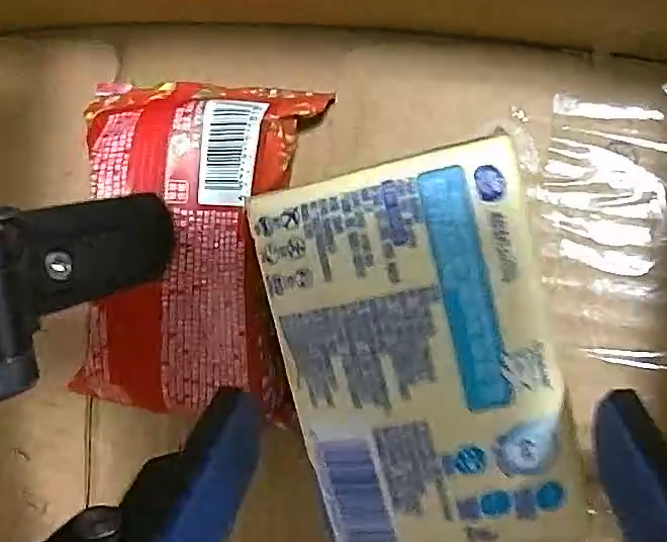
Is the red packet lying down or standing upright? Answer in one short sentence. The red packet is lying down.
Estimate depth: point x=342, y=454. [cm] Number only. 14.4
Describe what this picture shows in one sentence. Robot gripper fingers reach over a red packet and a pale yellow package printed with text, which lie in what looks like a cardboard box with clear plastic on the right.
Need the farther of point x=361, y=91 and the yellow tissue pack near x=429, y=341 from the camera. point x=361, y=91
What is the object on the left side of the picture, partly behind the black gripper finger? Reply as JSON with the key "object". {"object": "red plastic packet with a barcode"}
Which is nearer in depth, point x=457, y=273 or point x=463, y=130? point x=457, y=273
